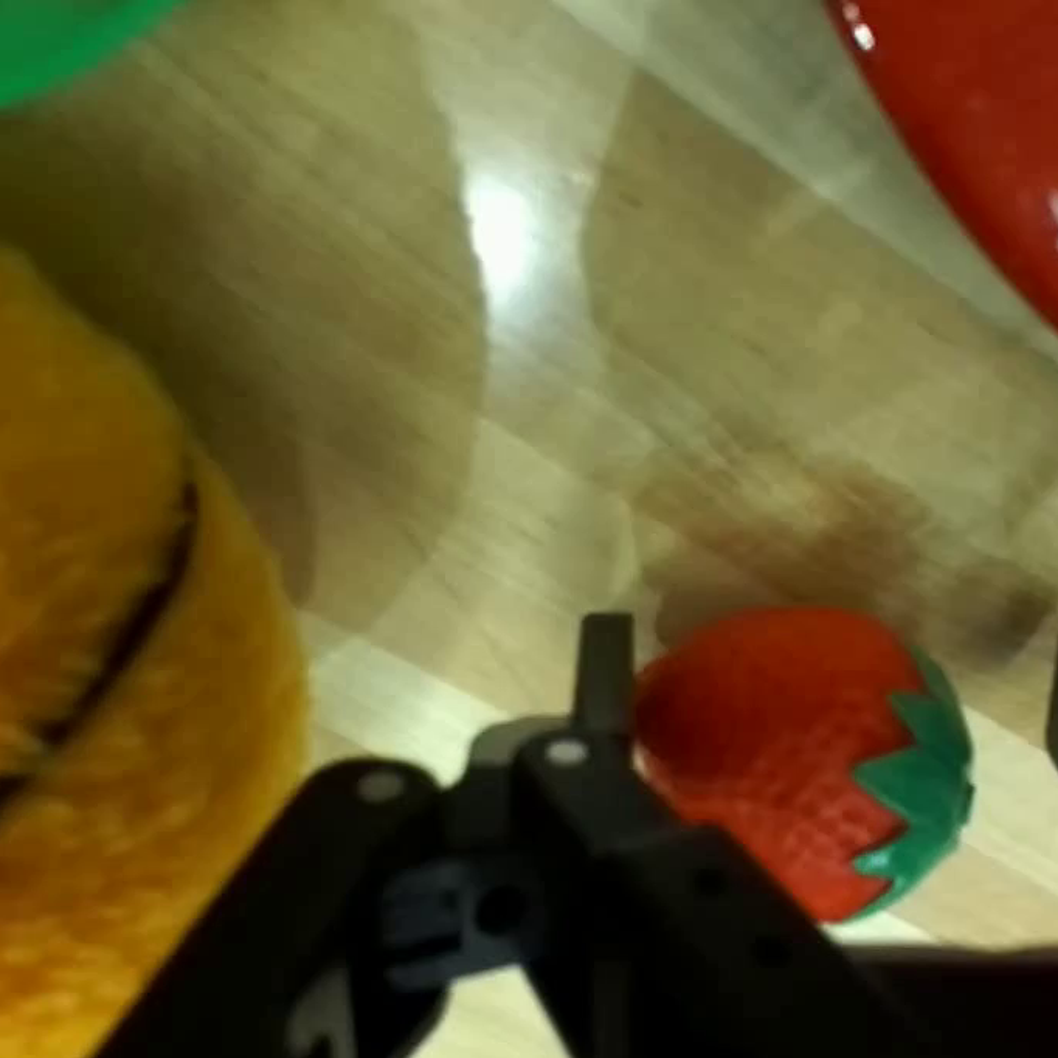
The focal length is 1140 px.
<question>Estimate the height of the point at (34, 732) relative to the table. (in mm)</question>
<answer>About 71 millimeters.</answer>
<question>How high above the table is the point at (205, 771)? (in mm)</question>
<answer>About 60 millimeters.</answer>
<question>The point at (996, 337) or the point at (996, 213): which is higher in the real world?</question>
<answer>The point at (996, 213).</answer>
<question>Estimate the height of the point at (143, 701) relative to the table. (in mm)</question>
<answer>About 61 millimeters.</answer>
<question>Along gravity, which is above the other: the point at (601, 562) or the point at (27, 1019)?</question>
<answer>The point at (27, 1019).</answer>
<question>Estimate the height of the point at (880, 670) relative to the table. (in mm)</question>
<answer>About 25 millimeters.</answer>
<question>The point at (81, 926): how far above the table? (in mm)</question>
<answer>About 79 millimeters.</answer>
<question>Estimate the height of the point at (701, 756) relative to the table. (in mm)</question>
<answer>About 37 millimeters.</answer>
